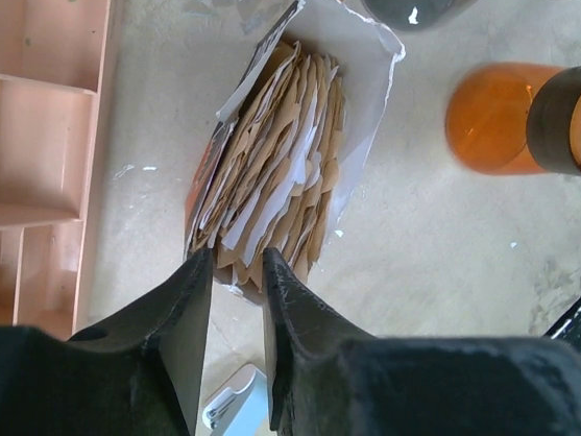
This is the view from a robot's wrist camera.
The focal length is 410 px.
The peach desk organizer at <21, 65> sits 8.7 inches from the gripper's fingertips.
